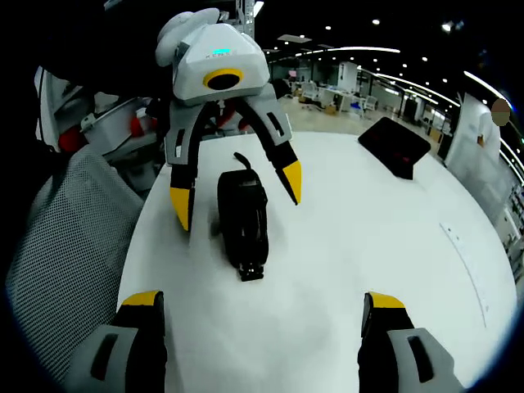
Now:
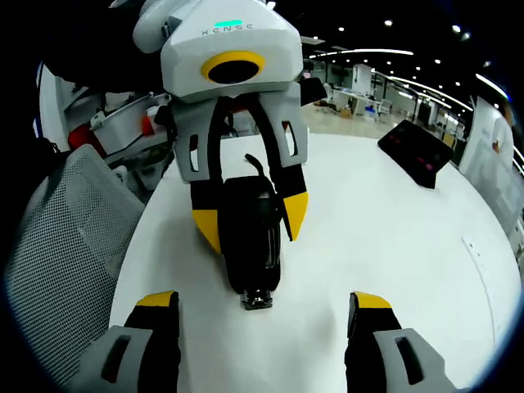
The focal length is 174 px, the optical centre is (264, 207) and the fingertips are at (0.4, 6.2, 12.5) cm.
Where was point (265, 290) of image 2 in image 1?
[257, 263]
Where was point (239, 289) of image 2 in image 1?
[235, 263]
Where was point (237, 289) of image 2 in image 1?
[234, 263]
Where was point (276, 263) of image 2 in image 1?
[264, 237]
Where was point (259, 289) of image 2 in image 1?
[253, 264]
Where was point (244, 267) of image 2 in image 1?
[240, 244]
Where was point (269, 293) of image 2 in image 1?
[260, 265]
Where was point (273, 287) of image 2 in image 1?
[263, 260]
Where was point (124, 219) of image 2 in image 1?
[125, 216]
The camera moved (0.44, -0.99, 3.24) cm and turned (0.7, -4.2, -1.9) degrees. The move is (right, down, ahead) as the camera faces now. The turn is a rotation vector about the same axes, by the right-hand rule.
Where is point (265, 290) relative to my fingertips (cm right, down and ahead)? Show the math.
In image 1: (257, 263)
Lens distortion: too large to triangulate
Depth ~ 13.7 cm
Right of the camera ~ 0.1 cm
Down from the camera ~ 7.2 cm
Offset = (right, down, depth) - fingertips = (0.1, 7.2, 13.7) - (0.4, 6.2, 12.5) = (-0.3, 1.0, 1.2) cm
Between the fingers? maybe
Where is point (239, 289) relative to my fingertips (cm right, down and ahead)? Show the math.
In image 1: (235, 263)
Lens distortion: too large to triangulate
Depth ~ 14.4 cm
Right of the camera ~ -2.3 cm
Down from the camera ~ 7.5 cm
Offset = (right, down, depth) - fingertips = (-2.3, 7.5, 14.4) - (0.4, 6.2, 12.5) = (-2.7, 1.3, 1.9) cm
Between the fingers? no
